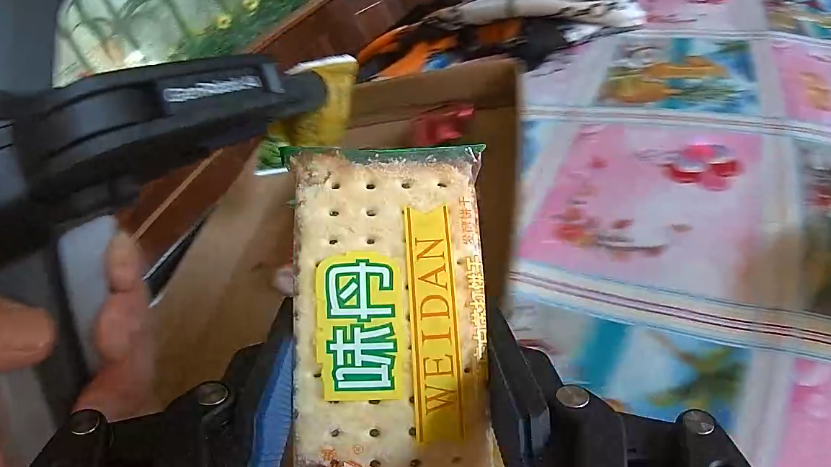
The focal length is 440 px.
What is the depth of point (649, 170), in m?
0.221
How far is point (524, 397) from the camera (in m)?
0.075
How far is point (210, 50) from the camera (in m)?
1.109
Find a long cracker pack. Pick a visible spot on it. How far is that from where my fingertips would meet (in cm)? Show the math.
Where the fingertips would meet: pixel (390, 315), depth: about 12.9 cm
Long cracker pack: pixel (391, 401), depth: about 9.1 cm
Ahead = object depth - fingertip depth = 9.1 - 12.9 = -3.8 cm
Right of the fingertips: about 0.0 cm
Down from the fingertips: about 1.0 cm
Straight-line distance = sqrt(ahead^2 + right^2 + down^2) = sqrt((-3.8)^2 + 0.0^2 + 1.0^2) = 3.9 cm
